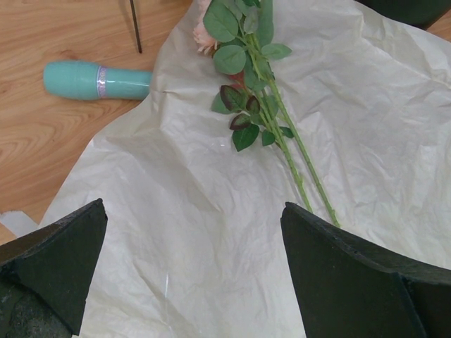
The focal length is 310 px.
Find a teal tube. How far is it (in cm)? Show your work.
Pixel: (77, 80)
Edge pixels: (94, 99), (99, 65)
Size in the image = √((99 − 94)² + (99 − 65)²) = 34 px
Physical size ≈ 3.8 cm
Depth = focal length × physical size / size in the image = 310 × 3.8 / 34 = 34.6 cm
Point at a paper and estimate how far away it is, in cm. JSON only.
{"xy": [385, 88], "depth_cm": 38.4}
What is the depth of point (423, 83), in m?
0.377
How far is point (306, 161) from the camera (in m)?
0.360
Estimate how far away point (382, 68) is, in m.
0.386
